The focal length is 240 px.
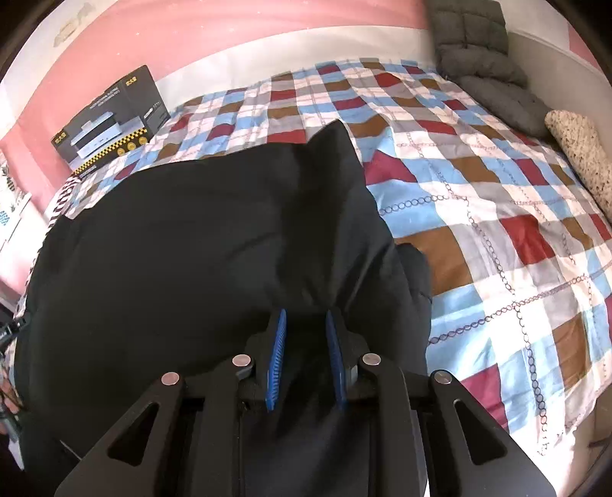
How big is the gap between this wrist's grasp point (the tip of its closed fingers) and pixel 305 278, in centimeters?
2.5

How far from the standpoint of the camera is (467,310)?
0.525ft

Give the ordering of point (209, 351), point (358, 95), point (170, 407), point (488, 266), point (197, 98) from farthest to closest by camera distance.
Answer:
point (197, 98)
point (358, 95)
point (488, 266)
point (209, 351)
point (170, 407)

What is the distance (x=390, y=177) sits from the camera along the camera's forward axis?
25.8cm

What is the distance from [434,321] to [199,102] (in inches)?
32.65

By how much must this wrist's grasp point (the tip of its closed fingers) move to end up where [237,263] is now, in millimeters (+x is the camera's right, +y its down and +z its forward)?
(-42, -32, 10)

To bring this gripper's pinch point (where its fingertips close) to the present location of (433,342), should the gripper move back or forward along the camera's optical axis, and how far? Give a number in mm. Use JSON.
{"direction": "forward", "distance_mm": 24}

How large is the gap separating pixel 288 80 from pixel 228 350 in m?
0.759

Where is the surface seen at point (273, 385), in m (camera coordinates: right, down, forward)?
(-0.010, 0.042, 0.069)

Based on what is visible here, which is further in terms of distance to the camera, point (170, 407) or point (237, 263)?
point (237, 263)

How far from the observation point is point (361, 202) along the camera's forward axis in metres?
0.146

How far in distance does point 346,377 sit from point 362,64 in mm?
856

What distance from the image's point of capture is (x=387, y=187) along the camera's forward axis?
0.249 metres

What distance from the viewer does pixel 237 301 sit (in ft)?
0.424

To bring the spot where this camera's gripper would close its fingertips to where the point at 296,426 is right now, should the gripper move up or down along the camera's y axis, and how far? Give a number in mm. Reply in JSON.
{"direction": "down", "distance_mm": 44}

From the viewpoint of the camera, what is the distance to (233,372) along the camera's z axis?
6.8 centimetres

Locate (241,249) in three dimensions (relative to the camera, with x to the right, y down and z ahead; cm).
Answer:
(-3.9, -0.4, 14.4)

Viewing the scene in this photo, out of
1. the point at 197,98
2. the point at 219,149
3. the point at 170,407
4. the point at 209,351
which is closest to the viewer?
the point at 170,407

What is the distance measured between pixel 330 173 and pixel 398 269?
81 millimetres

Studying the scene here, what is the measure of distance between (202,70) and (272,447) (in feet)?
3.006

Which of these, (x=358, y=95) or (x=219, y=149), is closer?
(x=219, y=149)

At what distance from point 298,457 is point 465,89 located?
0.890m

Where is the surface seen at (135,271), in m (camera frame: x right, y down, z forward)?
(-0.121, 0.010, 0.137)

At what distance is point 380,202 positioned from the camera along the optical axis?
0.804 feet

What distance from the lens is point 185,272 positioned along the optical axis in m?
0.136

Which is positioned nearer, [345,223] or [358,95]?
[345,223]

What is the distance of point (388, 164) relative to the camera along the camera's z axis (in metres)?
0.274
